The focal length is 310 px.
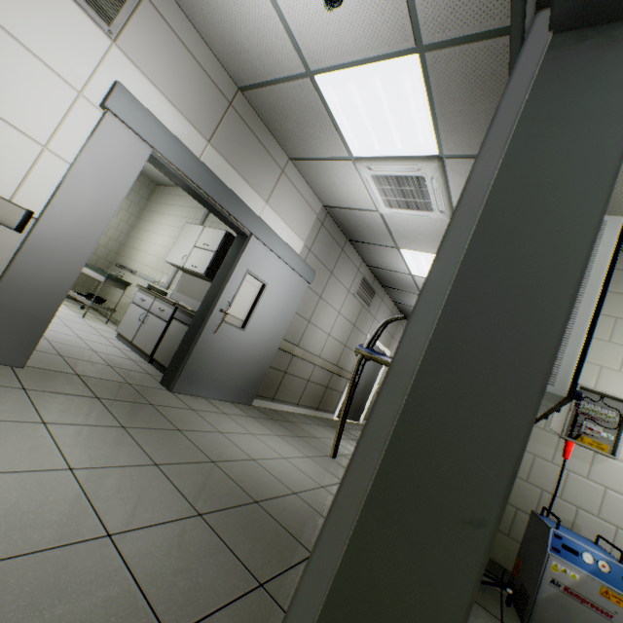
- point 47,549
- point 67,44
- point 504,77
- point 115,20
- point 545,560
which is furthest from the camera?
point 115,20

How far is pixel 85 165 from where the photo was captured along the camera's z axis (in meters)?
2.45

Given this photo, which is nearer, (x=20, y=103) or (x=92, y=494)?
(x=92, y=494)

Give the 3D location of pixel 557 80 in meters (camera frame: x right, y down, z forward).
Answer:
(0.63, -0.59, 0.79)

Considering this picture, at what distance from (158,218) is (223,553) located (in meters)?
7.14

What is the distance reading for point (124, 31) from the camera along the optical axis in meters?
2.47

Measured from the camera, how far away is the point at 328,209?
4.97 meters

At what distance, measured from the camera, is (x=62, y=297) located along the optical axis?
2.56m

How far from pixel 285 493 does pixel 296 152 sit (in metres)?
3.73

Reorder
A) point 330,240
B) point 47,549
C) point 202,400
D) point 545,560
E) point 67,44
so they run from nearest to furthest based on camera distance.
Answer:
1. point 47,549
2. point 545,560
3. point 67,44
4. point 202,400
5. point 330,240

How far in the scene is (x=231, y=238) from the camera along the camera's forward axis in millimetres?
5000

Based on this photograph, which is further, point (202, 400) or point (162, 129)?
point (202, 400)

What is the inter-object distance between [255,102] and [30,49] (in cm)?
189

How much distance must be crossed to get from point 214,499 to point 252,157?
11.4 ft

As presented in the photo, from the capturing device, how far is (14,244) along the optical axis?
2.32 m

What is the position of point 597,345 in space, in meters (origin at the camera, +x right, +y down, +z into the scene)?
(2.70, 0.32, 2.95)

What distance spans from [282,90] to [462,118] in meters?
1.72

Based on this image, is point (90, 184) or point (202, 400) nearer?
point (90, 184)

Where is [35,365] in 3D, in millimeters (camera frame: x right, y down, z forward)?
(-2350, 460, 2652)

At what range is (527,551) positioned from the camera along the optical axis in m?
2.25

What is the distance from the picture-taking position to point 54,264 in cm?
246

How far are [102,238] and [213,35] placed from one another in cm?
580

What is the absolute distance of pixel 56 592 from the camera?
1016 millimetres
